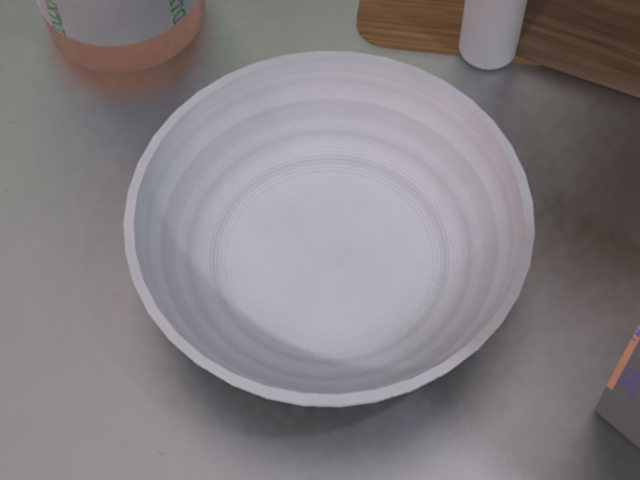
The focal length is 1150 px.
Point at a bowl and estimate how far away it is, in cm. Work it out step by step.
Position in the image: (329, 228)
Opposite edges: (124, 229), (533, 229)
Span in the image = 533 - 124 = 409 px
True span ≈ 12.2 cm
Distance from the camera = focal length * true span / span in the image = 1150 * 12.2 / 409 = 34.3 cm
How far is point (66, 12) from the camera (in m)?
0.392
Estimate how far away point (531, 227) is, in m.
0.343
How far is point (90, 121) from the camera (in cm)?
40.5
